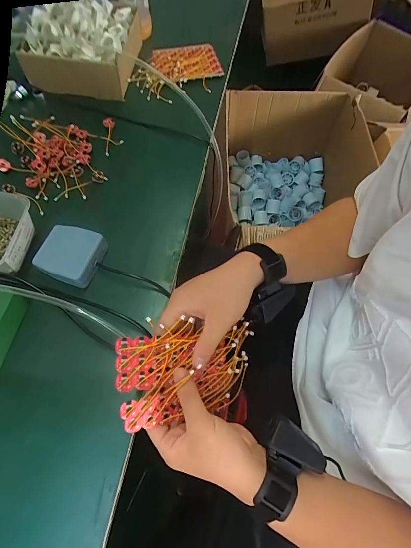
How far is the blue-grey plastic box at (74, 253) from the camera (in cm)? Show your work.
Edges: (86, 229), (57, 280)
Actual size ≈ 8.4 cm
Apparent size = √((86 - 57)² + (280 - 229)²) = 59 px
Focal length ≈ 320 px
Distance = focal length × actual size / apparent size = 320 × 8.4 / 59 = 45.6 cm
